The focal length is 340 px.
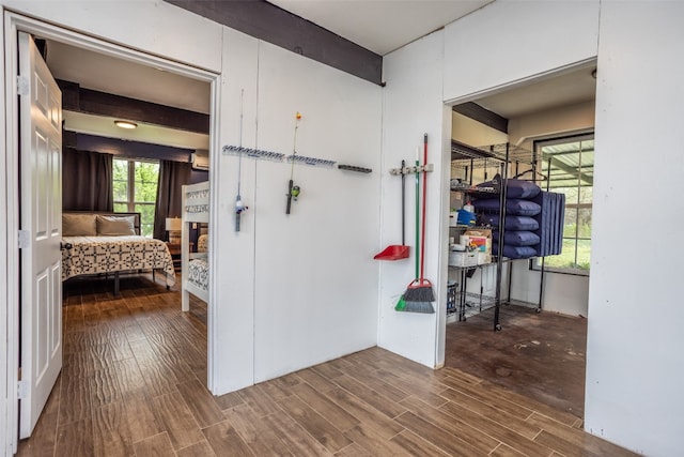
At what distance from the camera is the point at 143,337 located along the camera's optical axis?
335 cm

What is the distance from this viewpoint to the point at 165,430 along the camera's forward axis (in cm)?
190

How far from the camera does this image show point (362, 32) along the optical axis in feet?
9.05

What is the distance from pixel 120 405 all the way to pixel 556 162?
5.42 metres

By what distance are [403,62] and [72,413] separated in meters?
3.49

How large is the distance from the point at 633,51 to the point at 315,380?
2.79 m

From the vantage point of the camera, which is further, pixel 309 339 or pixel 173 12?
pixel 309 339

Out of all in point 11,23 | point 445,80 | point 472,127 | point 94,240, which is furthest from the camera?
point 94,240

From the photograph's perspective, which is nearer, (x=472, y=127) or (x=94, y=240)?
(x=472, y=127)

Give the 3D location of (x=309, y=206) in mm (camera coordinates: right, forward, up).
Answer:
(-260, 2699, 179)

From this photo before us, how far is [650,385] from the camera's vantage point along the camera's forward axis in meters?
1.74

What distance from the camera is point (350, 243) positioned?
2.98 metres

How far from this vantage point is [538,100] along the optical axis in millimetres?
4102

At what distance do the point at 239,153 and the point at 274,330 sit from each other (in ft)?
4.29

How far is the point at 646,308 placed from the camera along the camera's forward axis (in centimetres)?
175

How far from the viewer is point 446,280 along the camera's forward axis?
2773 millimetres

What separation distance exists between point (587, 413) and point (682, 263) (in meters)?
0.97

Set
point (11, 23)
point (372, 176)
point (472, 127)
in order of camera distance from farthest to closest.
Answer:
point (472, 127)
point (372, 176)
point (11, 23)

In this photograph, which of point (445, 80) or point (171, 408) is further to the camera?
point (445, 80)

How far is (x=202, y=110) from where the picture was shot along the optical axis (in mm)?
4648

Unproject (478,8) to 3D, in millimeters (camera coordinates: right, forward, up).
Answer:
(969, 2404, 1566)

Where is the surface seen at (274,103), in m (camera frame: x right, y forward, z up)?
(-0.50, 2.48, 0.92)

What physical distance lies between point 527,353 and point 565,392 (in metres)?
0.69
